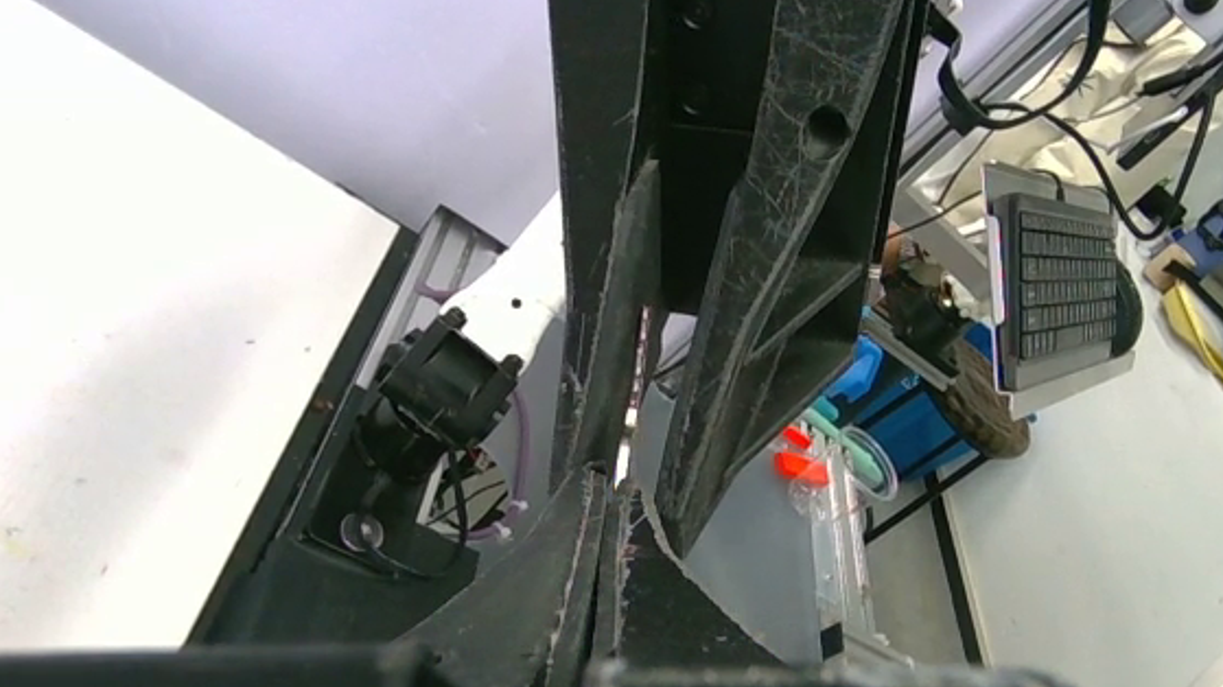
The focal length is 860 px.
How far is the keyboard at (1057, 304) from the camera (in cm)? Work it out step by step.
True size: about 14.5 cm
Edge pixels: (1052, 200), (1061, 375)
Size in pixels = sqrt((1061 - 1052)^2 + (375 - 200)^2) = 175 px
Distance from the camera = focal length * true size / size in pixels = 860 * 14.5 / 175 = 71.3 cm
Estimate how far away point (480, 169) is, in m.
0.817
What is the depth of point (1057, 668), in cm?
229.9
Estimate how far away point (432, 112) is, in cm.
78.0
